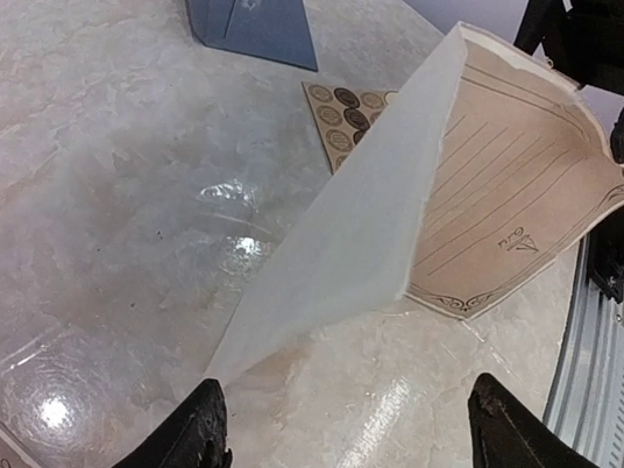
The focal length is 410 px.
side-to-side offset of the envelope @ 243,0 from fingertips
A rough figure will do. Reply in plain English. Maybe 103 mm left.
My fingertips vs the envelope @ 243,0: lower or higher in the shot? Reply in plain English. In the shot, the fingertips appear lower than the envelope @ 243,0.
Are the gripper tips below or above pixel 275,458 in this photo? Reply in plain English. The gripper tips appear above pixel 275,458 in the photo.
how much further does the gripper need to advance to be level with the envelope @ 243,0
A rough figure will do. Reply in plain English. I'd say 382 mm.
